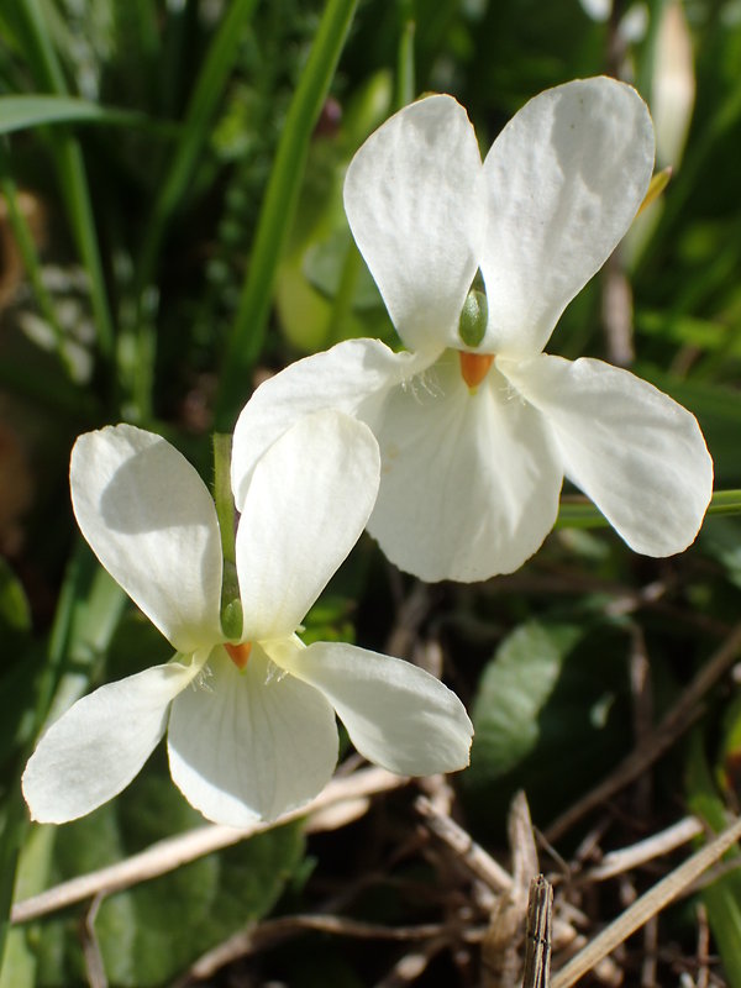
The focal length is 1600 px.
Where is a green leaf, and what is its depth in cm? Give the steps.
Location: (547, 718)
Edges: (490, 824), (597, 626)
Apparent size = √((597 - 490)² + (824 - 626)²) = 225 px
Real size ≈ 1.1 cm
Distance from the camera = focal length × real size / apparent size = 1600 × 1.1 / 225 = 7.8 cm
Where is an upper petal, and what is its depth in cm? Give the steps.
Location: (560, 204)
Edges: (500, 352), (607, 78)
Apparent size = √((607 - 500)² + (352 - 78)²) = 294 px
Real size ≈ 1.1 cm
Distance from the camera = focal length × real size / apparent size = 1600 × 1.1 / 294 = 6.0 cm
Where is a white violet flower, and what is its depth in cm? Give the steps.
Location: (488, 352)
Edges: (455, 100), (506, 571)
Apparent size = √((506 - 455)² + (571 - 100)²) = 474 px
Real size ≈ 1.9 cm
Distance from the camera = focal length × real size / apparent size = 1600 × 1.9 / 474 = 6.4 cm
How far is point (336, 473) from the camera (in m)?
0.061
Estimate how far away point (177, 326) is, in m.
0.098
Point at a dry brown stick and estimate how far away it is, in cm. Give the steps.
Location: (196, 846)
Edges: (11, 916), (400, 776)
Apparent size = √((400 - 11)² + (916 - 776)²) = 413 px
Real size ≈ 1.9 cm
Distance from the camera = focal length × real size / apparent size = 1600 × 1.9 / 413 = 7.4 cm
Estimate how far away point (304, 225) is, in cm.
8.7
